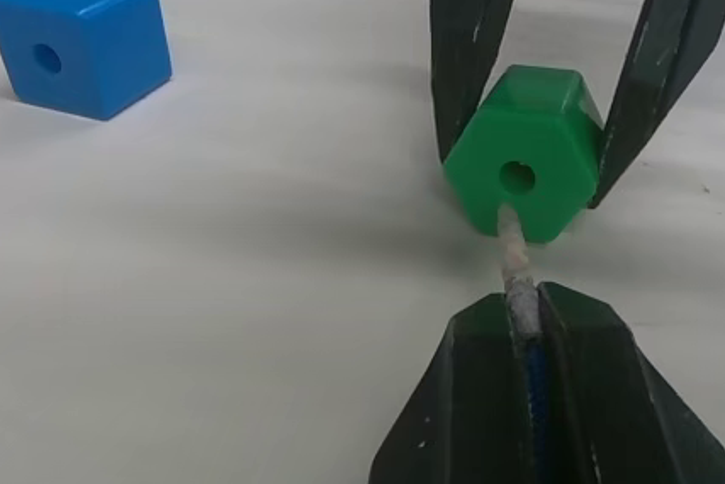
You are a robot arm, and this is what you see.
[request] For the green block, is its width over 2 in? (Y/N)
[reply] N
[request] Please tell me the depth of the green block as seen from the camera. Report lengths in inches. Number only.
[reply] 5.2
